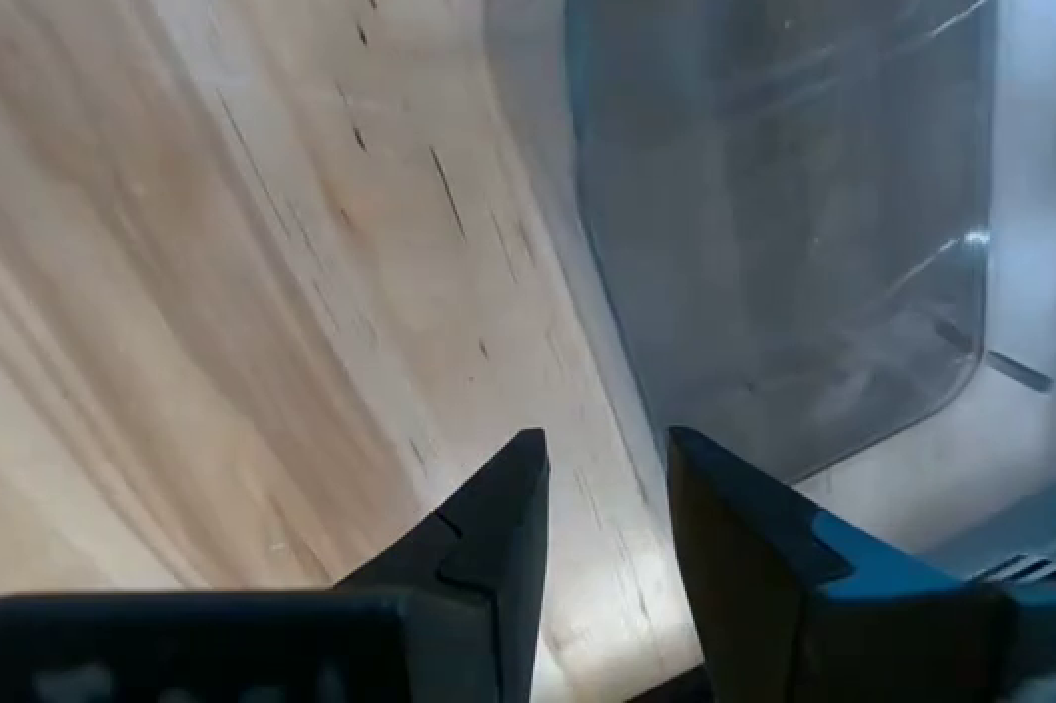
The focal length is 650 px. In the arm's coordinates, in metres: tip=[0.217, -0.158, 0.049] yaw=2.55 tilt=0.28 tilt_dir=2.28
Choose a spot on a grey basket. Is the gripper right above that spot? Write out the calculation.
Grey basket: at (803, 222)
Going straight down, the gripper lands at: (528, 319)
Offset right in the image ≈ 0.077 m
Offset up in the image ≈ 0.019 m
Image right, in the arm's axes = (cos(yaw), sin(yaw)) = (cos(2.55), sin(2.55)) = (-0.830, 0.558)
Image up, in the arm's axes = (-sin(yaw), cos(yaw)) = (-0.558, -0.830)
Move = offset right × image right + offset up × image up = 0.077 × (-0.830, 0.558) + 0.019 × (-0.558, -0.830) = (-0.075, 0.027) m
Goal = tip + move = (0.217, -0.158) + (-0.075, 0.027) = (0.142, -0.131) m
Length of the move = √((-0.075)² + 0.027²) = 0.080 m
Lined up (within 0.02 m)? 0.080 ≥ 0.02, so no
